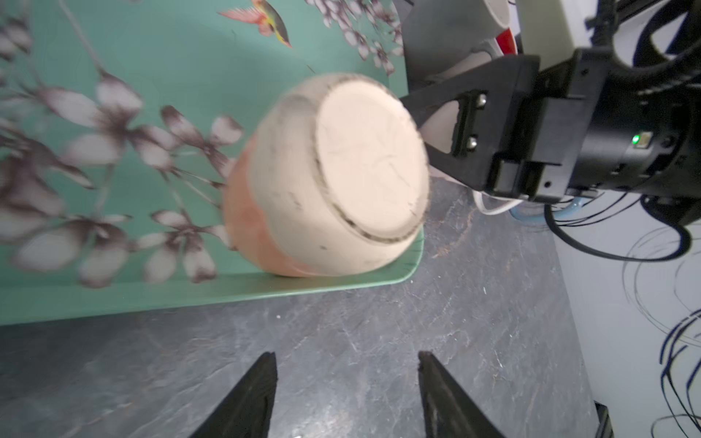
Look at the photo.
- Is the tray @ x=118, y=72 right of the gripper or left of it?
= left
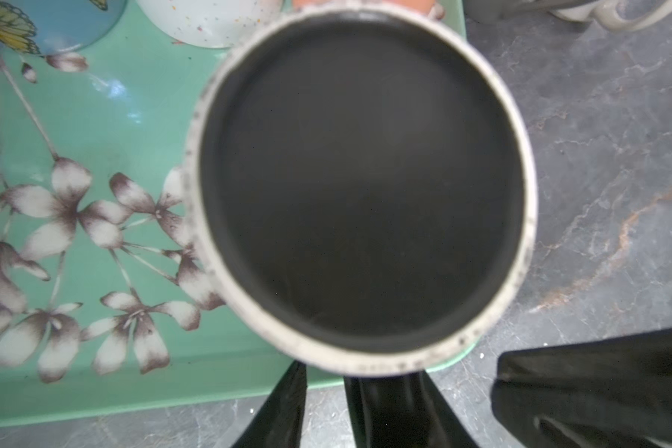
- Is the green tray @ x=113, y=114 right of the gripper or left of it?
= left
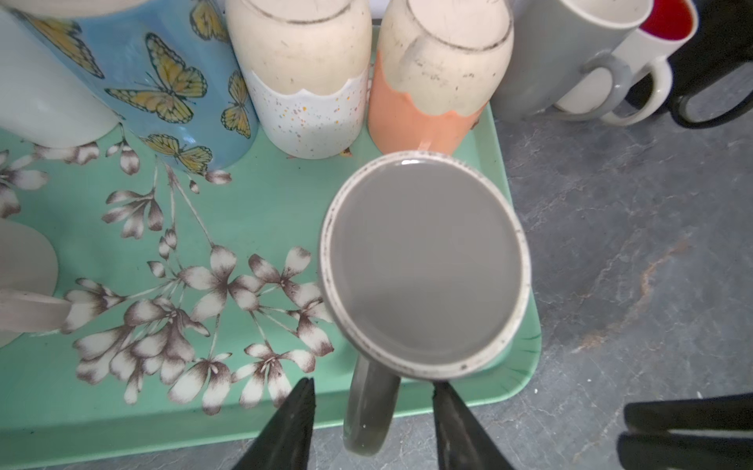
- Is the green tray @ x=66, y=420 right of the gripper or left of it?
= left
